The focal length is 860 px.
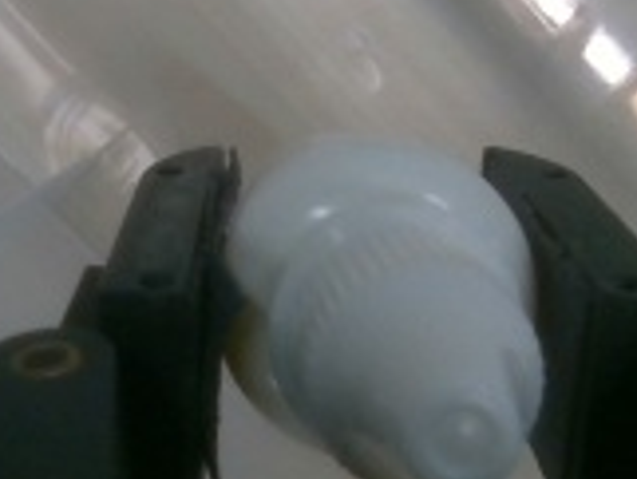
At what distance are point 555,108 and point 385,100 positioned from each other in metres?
0.035

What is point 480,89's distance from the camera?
6.85 inches

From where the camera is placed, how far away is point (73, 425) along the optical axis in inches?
2.45

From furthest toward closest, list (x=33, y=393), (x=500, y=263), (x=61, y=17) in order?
(x=61, y=17), (x=500, y=263), (x=33, y=393)

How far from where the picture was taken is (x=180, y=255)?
81 mm

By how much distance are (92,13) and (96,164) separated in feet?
0.101

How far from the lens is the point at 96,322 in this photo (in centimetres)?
7.5

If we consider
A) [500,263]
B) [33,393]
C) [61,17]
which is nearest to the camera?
[33,393]

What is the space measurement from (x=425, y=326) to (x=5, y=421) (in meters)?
0.032

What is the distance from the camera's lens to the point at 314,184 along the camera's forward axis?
8.6cm

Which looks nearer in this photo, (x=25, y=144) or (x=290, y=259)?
(x=290, y=259)

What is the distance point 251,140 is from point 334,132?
1.7cm

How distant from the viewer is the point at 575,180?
103mm

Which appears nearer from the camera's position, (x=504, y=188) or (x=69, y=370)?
(x=69, y=370)

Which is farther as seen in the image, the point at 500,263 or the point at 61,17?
the point at 61,17

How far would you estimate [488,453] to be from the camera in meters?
0.066

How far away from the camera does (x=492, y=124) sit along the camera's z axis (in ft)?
0.578

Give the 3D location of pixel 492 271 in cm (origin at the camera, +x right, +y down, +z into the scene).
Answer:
(1.5, 0.3, 7.7)

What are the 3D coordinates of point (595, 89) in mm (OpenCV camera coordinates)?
(56, -31, 175)

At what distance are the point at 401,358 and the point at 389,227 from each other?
0.048ft

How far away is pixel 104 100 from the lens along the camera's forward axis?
0.173m

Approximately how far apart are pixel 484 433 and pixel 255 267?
0.096ft

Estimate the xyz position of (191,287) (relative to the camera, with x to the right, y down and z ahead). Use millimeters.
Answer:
(-11, 4, 76)
